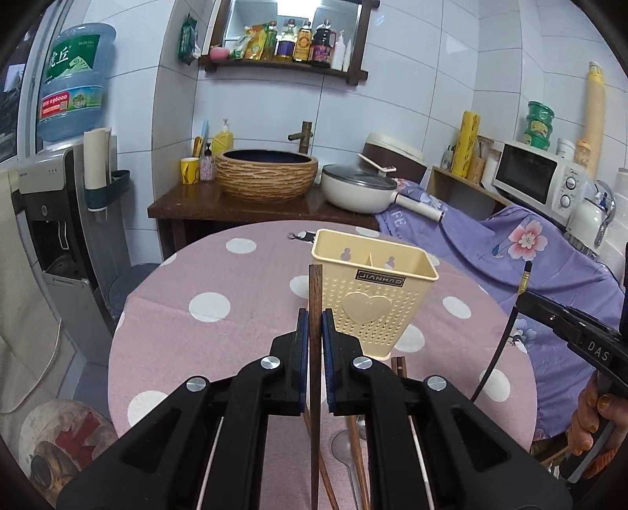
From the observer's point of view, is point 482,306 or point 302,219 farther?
point 302,219

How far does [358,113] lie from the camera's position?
102.8cm

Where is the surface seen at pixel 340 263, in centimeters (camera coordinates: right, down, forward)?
(2.7, 1.0, 24.4)

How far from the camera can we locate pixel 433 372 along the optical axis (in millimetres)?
303

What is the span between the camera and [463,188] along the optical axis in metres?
1.17

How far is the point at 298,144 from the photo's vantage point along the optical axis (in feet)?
3.53

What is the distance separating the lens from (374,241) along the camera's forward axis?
30.4 cm

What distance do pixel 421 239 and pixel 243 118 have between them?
929 mm

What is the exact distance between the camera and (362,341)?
0.31 metres

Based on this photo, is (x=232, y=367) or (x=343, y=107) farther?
(x=343, y=107)

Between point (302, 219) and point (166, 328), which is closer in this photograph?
point (166, 328)

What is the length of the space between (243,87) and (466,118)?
1.11 metres

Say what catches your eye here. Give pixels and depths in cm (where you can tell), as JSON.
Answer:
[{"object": "brown wooden chopstick", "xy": [315, 290], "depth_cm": 11.6}, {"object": "purple floral cloth", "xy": [530, 255]}, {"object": "woven-look basin", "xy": [267, 173], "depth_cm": 70.7}, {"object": "yellow cup", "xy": [189, 170], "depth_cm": 87.9}, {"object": "wooden counter", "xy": [236, 204], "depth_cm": 75.8}, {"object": "cream plastic utensil holder", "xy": [373, 298], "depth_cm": 26.3}]

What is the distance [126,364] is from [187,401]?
29.4cm

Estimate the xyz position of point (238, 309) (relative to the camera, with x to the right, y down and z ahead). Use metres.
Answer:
(-0.121, 0.090, 0.371)

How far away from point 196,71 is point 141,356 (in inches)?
45.13

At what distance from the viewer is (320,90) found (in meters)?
0.95

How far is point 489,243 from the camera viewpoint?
2.399 feet
